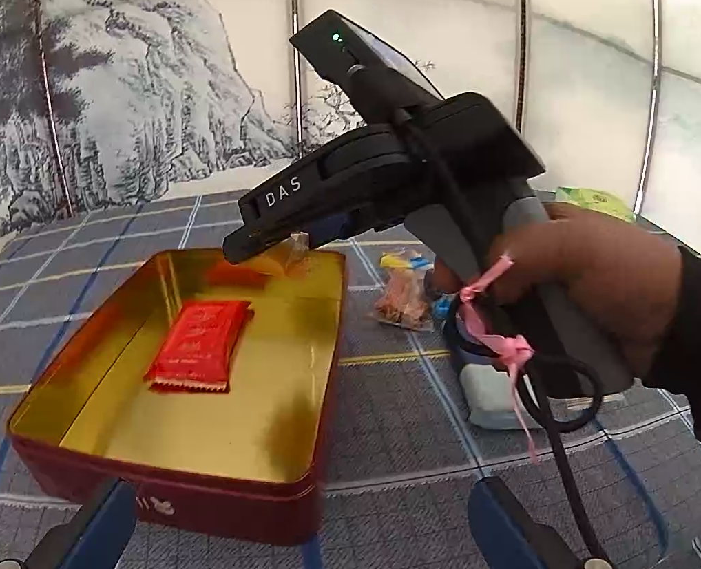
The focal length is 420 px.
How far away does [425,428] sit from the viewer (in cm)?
24.9

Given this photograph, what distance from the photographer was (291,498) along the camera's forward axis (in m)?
0.155

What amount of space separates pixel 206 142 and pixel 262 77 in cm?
17.1

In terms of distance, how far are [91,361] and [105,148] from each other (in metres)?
0.633

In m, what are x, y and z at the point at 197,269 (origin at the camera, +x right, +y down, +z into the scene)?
(-0.137, -0.017, 0.368)

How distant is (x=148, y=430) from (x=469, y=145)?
0.784ft

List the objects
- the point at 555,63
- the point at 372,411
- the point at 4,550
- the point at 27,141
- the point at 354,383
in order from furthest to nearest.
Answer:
1. the point at 555,63
2. the point at 27,141
3. the point at 354,383
4. the point at 372,411
5. the point at 4,550

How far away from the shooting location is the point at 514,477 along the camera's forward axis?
0.215m

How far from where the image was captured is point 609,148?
961 millimetres

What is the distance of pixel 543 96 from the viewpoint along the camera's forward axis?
868 millimetres

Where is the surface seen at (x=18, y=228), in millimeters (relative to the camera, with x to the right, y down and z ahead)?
(-695, -157, 699)

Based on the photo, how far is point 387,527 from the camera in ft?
0.609

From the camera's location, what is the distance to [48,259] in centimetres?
48.7

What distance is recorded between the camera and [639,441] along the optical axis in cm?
23.7

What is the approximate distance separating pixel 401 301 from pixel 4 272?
1.809ft

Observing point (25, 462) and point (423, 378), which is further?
point (423, 378)

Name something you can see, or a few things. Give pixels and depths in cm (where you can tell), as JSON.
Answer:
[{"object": "packet", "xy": [195, 343], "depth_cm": 29.4}, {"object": "tin", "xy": [84, 443]}]
